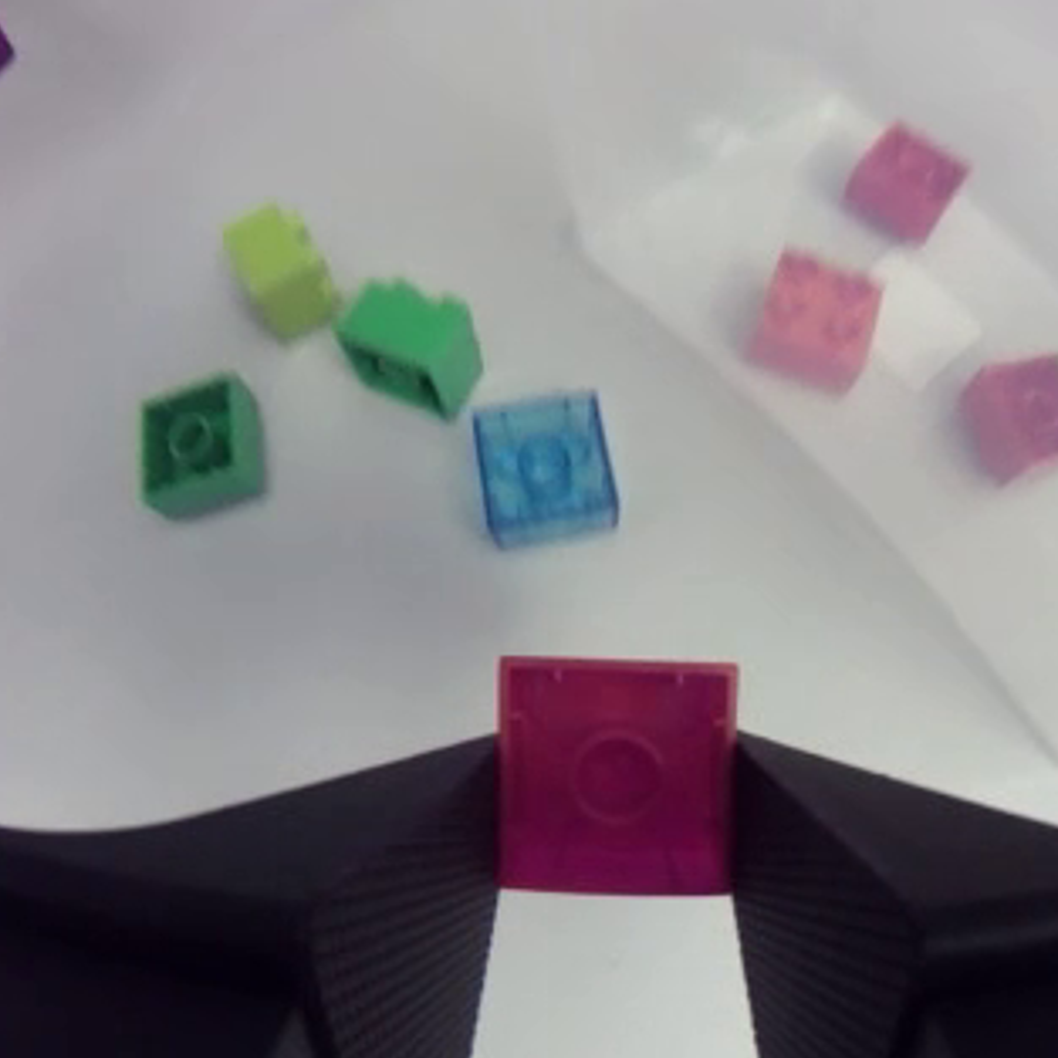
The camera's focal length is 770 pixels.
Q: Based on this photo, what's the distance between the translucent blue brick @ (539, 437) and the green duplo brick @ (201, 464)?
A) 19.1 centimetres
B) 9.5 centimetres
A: B)
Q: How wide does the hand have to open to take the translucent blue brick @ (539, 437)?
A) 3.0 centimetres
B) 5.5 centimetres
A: A)
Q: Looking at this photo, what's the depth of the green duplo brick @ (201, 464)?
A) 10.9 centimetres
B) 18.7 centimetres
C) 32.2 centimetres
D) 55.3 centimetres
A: B)
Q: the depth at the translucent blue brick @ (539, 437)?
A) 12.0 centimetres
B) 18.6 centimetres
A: B)
